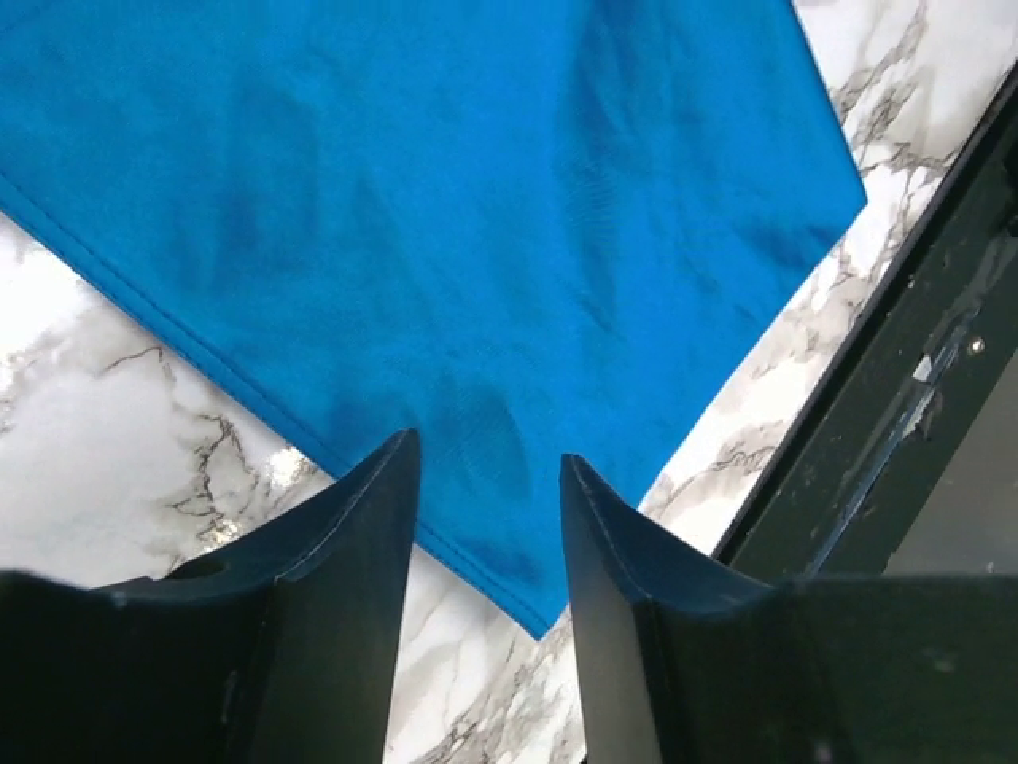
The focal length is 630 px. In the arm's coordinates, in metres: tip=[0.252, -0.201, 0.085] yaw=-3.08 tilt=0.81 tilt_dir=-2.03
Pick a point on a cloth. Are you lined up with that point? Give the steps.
Cloth: pixel (506, 229)
Where the gripper would land if lowered straight down: (401, 411)
Error right in the picture ≈ 0.039 m
Error up in the picture ≈ 0.059 m
Picture right, in the arm's axes = (cos(yaw), sin(yaw)) = (cos(-3.08), sin(-3.08)) = (-0.998, -0.062)
Picture up, in the arm's axes = (-sin(yaw), cos(yaw)) = (0.062, -0.998)
Move = error right × picture right + error up × picture up = 0.039 × (-0.998, -0.062) + 0.059 × (0.062, -0.998) = (-0.035, -0.061) m
Goal = tip + move = (0.252, -0.201) + (-0.035, -0.061) = (0.217, -0.262) m
Length of the move = √((-0.035)² + (-0.061)²) = 0.070 m
Lined up (within 0.02 m)? 0.070 ≥ 0.02, so no
